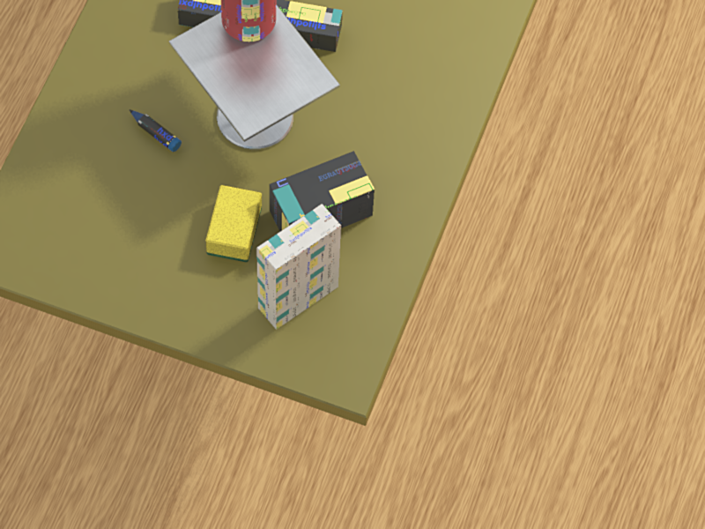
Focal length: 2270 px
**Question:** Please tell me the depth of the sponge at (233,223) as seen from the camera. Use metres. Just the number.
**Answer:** 2.93

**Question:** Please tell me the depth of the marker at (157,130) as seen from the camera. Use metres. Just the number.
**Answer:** 3.01

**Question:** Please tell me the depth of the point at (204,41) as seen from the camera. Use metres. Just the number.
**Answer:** 2.93

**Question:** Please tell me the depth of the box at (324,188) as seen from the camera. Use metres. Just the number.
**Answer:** 2.91

